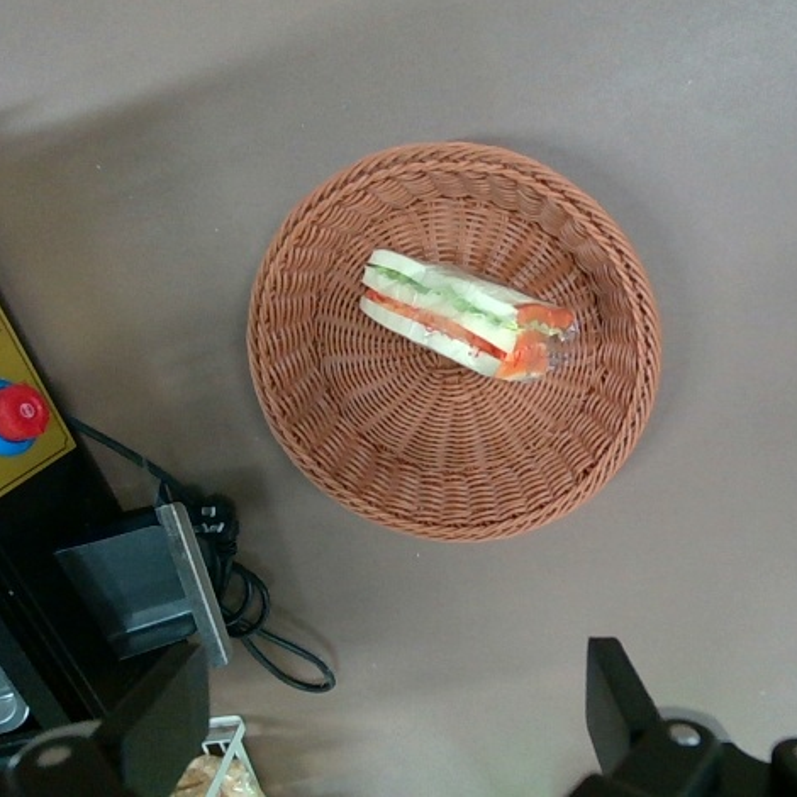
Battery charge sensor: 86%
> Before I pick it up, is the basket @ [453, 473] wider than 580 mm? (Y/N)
N
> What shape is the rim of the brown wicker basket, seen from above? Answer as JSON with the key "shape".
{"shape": "round"}
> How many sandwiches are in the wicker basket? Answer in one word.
One
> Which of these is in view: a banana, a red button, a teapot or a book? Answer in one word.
Button
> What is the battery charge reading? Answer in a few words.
It reads 86%.
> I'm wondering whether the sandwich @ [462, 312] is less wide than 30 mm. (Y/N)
N
